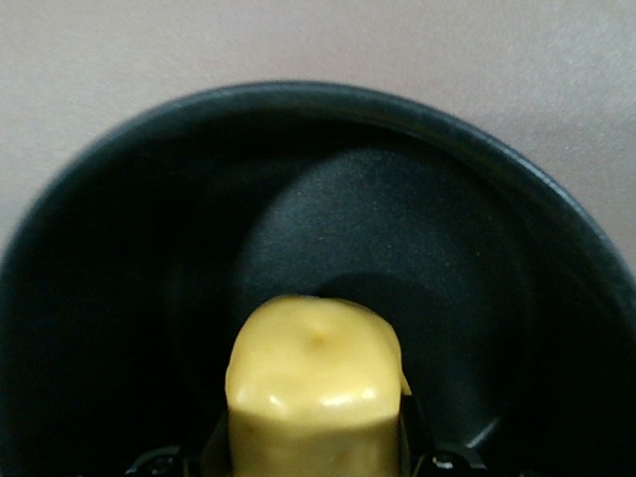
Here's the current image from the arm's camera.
The range from the camera to the spot at pixel 422,355 is 0.190 m.
The distance between the lens and the potato at 312,420 is 0.140 m.
Measured point to point, the spot at pixel 8,452 and the potato at 312,420 are 0.082 m apart.
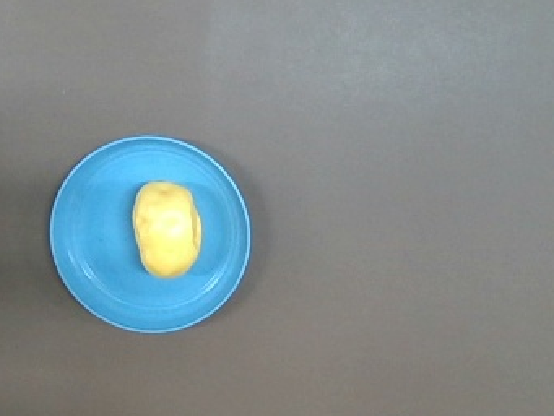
The range from the camera to the spot at pixel 20,257 is 0.633 m.
The distance between the lens and the spot at pixel 226,384 is 0.665 m.
Measured point to point, the potato at 166,228 and the spot at pixel 296,257 are 0.140 m apart.
